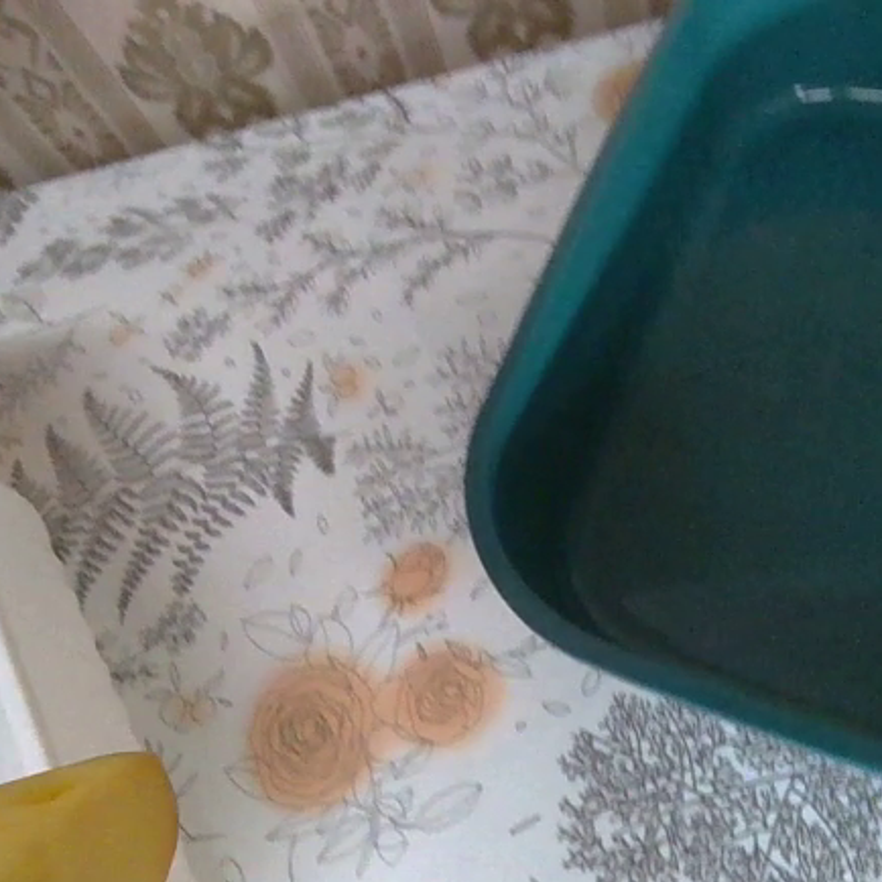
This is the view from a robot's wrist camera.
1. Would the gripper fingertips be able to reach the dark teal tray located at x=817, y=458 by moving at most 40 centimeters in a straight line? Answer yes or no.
Yes
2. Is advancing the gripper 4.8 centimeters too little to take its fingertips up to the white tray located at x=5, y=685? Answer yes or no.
Yes
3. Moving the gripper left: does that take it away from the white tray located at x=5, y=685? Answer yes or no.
No
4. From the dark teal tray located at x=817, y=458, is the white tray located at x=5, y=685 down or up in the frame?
Down
